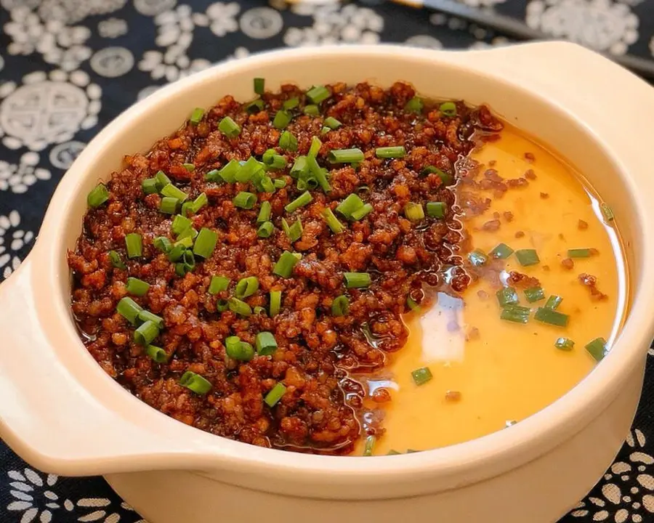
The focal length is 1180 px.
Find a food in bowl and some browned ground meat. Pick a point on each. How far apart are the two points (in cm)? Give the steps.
Food in bowl: pixel (347, 271), depth ~ 34.3 cm
Browned ground meat: pixel (312, 280), depth ~ 33.7 cm
Gap in the image plane ~ 1.0 cm
Depth gap = 34.3 - 33.7 = 0.6 cm
Distance = sqrt(gap in the image plane**2 + depth gap**2) = sqrt(1.0**2 + 0.6**2) = 1.2 cm
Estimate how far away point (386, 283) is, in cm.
34.2
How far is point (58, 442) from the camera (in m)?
0.284
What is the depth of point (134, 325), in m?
0.328
